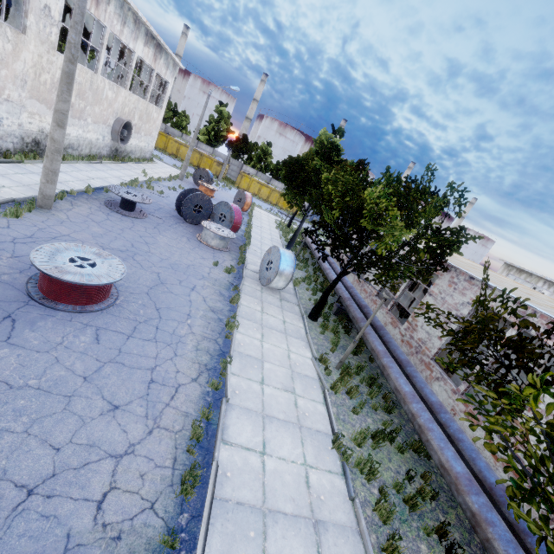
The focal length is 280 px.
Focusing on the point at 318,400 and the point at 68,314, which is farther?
the point at 318,400

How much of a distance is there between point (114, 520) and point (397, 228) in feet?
28.2

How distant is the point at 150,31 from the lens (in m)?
20.9

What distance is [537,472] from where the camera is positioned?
2.35m

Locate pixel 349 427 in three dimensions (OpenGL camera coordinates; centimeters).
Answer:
(201, -418, -770)

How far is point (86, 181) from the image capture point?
51.5ft

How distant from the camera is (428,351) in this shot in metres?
12.3

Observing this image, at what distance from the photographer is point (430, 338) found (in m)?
12.5

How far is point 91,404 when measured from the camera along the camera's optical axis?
16.8 ft

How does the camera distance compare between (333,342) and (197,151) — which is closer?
(333,342)

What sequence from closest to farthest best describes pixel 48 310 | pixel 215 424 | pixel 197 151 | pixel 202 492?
1. pixel 202 492
2. pixel 215 424
3. pixel 48 310
4. pixel 197 151

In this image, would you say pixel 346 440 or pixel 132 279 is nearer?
pixel 346 440

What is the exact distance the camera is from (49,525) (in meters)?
3.56

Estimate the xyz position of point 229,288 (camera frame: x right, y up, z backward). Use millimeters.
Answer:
(-2030, -503, -11922)

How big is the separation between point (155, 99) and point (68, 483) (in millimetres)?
31591

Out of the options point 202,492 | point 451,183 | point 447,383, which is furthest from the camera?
point 447,383

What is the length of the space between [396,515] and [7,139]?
2070 centimetres

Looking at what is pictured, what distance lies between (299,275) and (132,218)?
10198 millimetres

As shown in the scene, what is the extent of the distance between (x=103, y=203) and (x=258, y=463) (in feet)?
45.6

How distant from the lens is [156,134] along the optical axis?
98.2 feet

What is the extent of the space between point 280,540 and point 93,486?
3.08m

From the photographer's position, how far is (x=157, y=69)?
2448 centimetres

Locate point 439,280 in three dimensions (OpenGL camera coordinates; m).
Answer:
(7.81, -0.19, -13.33)
